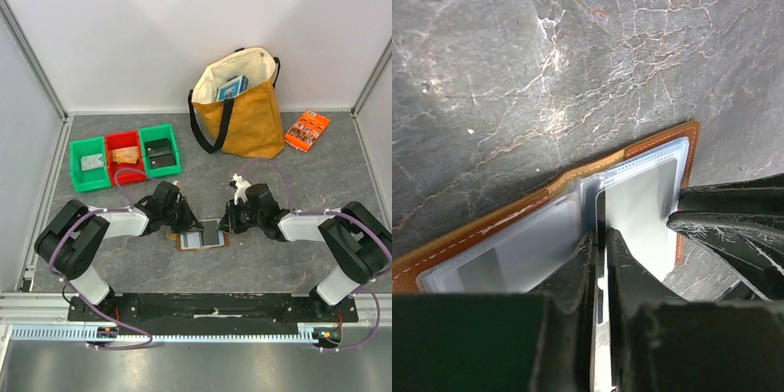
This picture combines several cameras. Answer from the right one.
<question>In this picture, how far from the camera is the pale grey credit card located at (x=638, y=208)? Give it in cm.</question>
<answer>16.1 cm</answer>
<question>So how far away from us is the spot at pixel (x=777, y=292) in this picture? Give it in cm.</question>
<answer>17.1 cm</answer>
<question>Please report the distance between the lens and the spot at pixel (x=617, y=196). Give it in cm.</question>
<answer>14.8 cm</answer>
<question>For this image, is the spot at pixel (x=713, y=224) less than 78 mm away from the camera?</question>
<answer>no</answer>
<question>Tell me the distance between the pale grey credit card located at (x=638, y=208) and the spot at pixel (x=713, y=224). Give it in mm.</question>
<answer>38 mm</answer>
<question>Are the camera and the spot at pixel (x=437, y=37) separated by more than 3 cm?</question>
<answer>yes</answer>
